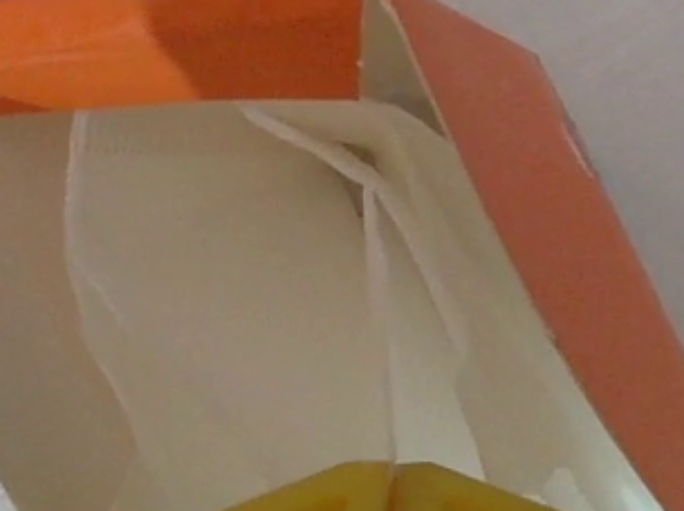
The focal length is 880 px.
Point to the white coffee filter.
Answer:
(243,303)

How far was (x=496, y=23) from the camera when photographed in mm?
193

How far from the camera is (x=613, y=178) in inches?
7.51

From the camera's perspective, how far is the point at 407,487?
8.5 centimetres

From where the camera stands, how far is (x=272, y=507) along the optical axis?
0.08 metres

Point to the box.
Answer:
(523, 169)
